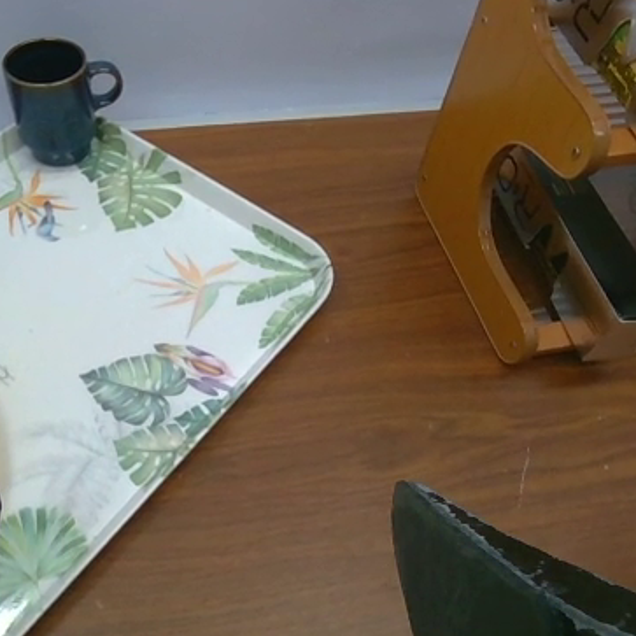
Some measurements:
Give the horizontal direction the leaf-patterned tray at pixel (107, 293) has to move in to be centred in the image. Right
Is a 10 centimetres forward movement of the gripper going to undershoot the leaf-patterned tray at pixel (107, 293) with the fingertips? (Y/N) Y
